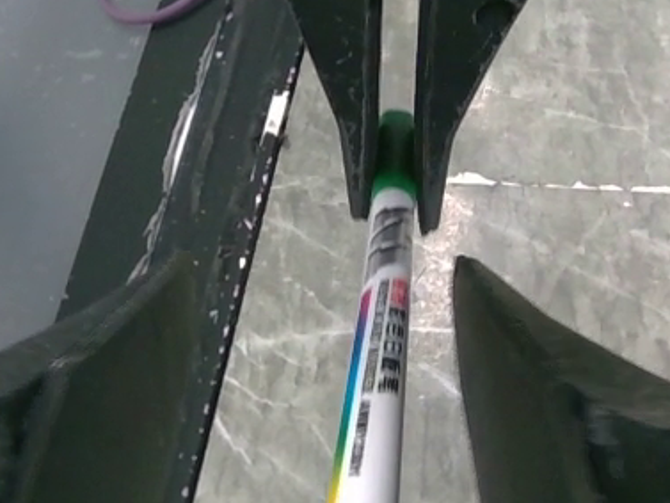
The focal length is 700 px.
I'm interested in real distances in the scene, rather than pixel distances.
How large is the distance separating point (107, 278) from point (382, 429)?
0.34m

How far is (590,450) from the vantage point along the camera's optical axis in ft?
0.23

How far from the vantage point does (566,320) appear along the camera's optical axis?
0.33 meters

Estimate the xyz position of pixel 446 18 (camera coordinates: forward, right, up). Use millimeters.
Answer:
(125, 21, 43)

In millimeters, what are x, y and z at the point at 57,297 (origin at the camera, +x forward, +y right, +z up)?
(428, -168, -27)

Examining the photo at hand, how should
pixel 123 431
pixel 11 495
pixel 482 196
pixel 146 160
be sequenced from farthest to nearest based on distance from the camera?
1. pixel 146 160
2. pixel 482 196
3. pixel 123 431
4. pixel 11 495

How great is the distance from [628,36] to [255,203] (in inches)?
8.82

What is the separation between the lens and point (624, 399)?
7.9 cm

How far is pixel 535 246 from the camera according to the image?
1.122 feet

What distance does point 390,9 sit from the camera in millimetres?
417

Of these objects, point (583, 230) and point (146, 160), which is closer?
point (583, 230)

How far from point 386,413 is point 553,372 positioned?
31 millimetres

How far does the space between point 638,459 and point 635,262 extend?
0.946 feet

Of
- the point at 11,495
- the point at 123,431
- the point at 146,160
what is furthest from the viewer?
the point at 146,160

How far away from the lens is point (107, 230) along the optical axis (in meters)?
0.43

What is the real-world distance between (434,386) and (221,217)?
0.16 m

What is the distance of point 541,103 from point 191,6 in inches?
9.85

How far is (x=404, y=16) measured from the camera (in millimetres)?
413

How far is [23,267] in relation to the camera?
0.45 meters

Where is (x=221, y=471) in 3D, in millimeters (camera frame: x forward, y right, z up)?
(361, -57, -110)

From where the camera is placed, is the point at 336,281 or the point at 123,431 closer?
the point at 123,431

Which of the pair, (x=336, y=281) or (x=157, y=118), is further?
(x=157, y=118)

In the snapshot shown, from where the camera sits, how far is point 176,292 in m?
0.14
